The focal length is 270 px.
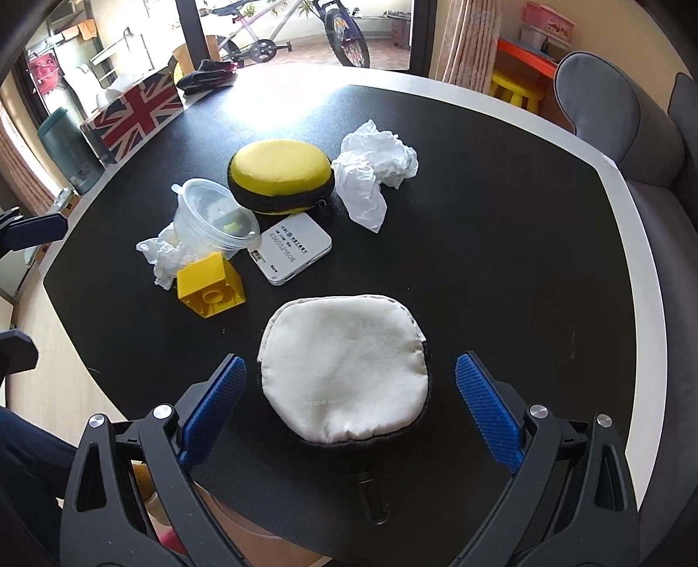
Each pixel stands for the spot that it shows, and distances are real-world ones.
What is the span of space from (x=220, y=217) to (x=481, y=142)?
0.257 metres

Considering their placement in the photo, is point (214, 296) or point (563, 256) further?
point (563, 256)

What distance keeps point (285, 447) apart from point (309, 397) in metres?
0.036

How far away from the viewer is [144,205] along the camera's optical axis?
211mm

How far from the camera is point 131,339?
0.145 meters

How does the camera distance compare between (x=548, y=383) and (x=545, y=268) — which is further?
(x=545, y=268)

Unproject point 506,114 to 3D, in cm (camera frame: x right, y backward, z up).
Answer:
(22.0, -27.1, 23.6)

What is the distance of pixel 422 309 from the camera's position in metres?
0.150

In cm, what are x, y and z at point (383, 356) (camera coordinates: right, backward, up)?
(1.6, -12.2, -3.5)

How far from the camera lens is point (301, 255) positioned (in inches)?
6.32

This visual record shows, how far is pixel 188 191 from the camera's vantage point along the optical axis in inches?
5.24

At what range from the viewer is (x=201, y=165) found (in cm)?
22.9

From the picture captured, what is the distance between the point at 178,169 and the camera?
0.762 feet

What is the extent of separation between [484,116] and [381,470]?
0.375 metres

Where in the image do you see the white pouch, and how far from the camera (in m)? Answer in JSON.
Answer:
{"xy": [344, 367], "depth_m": 0.121}

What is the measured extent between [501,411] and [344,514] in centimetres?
9.7

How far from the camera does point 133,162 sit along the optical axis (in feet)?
0.857

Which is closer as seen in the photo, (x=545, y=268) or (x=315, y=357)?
(x=315, y=357)
